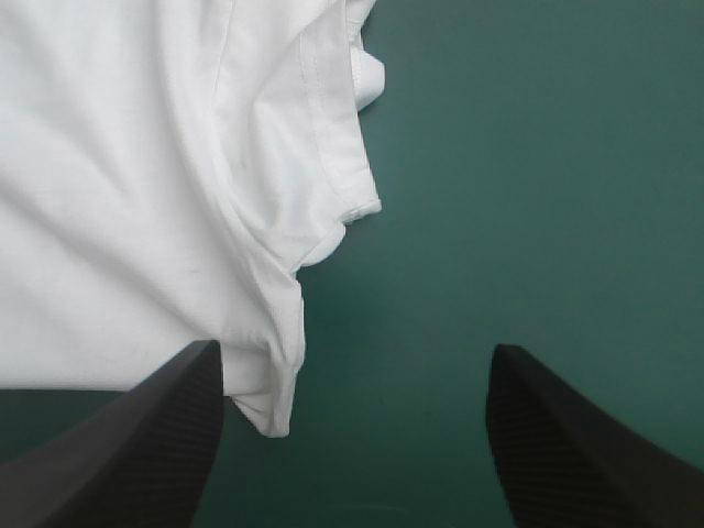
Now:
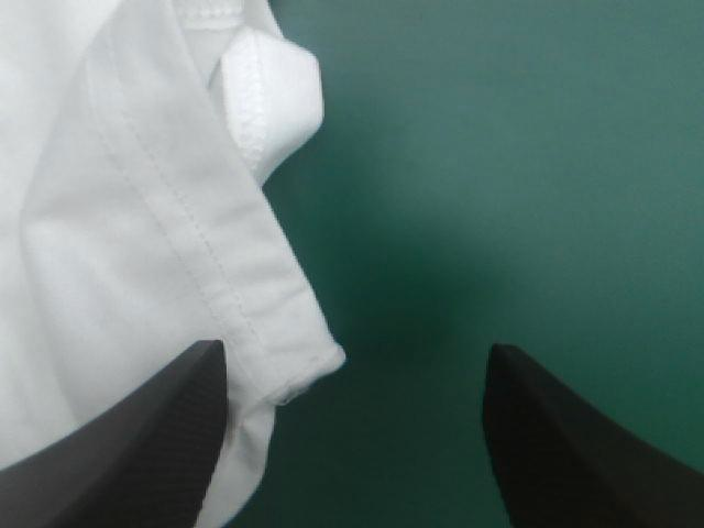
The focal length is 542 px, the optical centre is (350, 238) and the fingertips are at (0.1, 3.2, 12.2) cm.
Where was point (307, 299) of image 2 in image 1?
[367, 173]
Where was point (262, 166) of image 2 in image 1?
[356, 102]
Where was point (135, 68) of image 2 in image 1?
[322, 40]
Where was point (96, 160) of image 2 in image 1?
[295, 76]
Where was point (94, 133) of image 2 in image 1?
[298, 64]
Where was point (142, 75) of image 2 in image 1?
[325, 42]
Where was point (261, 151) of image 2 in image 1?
[357, 94]
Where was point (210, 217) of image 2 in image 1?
[332, 117]
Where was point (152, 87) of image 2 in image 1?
[328, 48]
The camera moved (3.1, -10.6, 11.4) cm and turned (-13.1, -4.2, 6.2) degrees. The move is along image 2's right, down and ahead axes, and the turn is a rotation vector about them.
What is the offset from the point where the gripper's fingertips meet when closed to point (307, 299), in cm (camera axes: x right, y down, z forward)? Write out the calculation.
In image 1: (367, 173)
Lens distortion: small
Corrected for the turn = (367, 173) rotated by (13.1, 4.2, -6.2) degrees = (395, 37)
Disparity in y = 37 − 299 = -262 px
Pixels from centre = 37 − 238 = -201 px
Depth = (focal length × move down − pixels from centre × move ahead) ÷ disparity = (542 × (-10.6) − (-201) × 11.4) ÷ (-262) = (-5745.2 − (-2291.4)) ÷ (-262) = -3453.8 ÷ (-262) = 13.2 cm
Right of the camera = (x − centre x) × depth ÷ focal length = (307 − 350) × 13.2 ÷ 542 = -1.0 cm
Down from the camera = (y − centre y) × depth ÷ focal length = (299 − 238) × 13.2 ÷ 542 = 1.5 cm
From the fingertips = (right, down, depth) − fingertips = (-1.0, 1.5, 13.2) − (0.1, 3.2, 12.2) = (-1.1, -1.7, 1.0) cm
Would the fingertips close on that exact spot? no
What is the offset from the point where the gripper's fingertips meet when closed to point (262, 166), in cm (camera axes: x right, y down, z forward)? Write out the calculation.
In image 1: (356, 102)
Lens distortion: small
Corrected for the turn = (356, 102) rotated by (13.1, 4.2, -6.2) degrees = (375, -43)
Disparity in y = -43 − 166 = -209 px
Pixels from centre = -43 − 238 = -281 px
Depth = (focal length × move down − pixels from centre × move ahead) ÷ disparity = (542 × (-10.6) − (-281) × 11.4) ÷ (-209) = (-5745.2 − (-3203.4)) ÷ (-209) = -2541.8 ÷ (-209) = 12.2 cm
Right of the camera = (x − centre x) × depth ÷ focal length = (262 − 350) × 12.2 ÷ 542 = -2.0 cm
Down from the camera = (y − centre y) × depth ÷ focal length = (166 − 238) × 12.2 ÷ 542 = -1.6 cm
From the fingertips = (right, down, depth) − fingertips = (-2.0, -1.6, 12.2) − (0.1, 3.2, 12.2) = (-2.1, -4.8, 0.0) cm
Would the fingertips close on that exact spot? no
